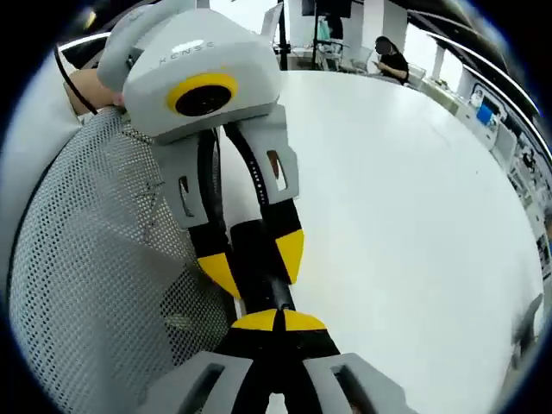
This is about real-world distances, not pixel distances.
- What distance separates the spot at pixel (412, 202) from the spot at pixel (385, 276)?
- 4.6 in.
- camera to the spot at pixel (251, 79) distance pls
- 2.0 in.
- In the actual world, the spot at pixel (364, 273) is how far from the spot at pixel (339, 138)?
- 8.5 in.
- Could you check if the spot at pixel (364, 273) is closer to the camera than 10 in? Answer yes or no.
- Yes.
